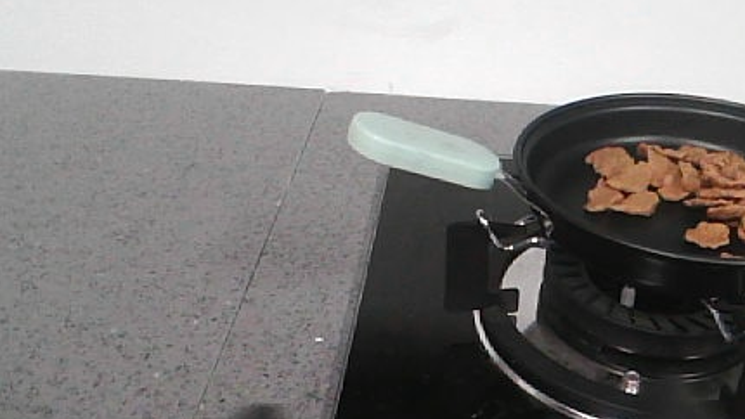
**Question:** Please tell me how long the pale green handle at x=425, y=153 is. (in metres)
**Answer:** 0.064 m or so.

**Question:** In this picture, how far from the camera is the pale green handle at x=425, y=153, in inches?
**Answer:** Around 13.2 in.

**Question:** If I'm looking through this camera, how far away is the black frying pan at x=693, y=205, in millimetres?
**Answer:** It's roughly 398 mm from the lens.

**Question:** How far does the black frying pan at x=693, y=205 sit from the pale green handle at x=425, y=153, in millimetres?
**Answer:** Best guess: 138 mm.

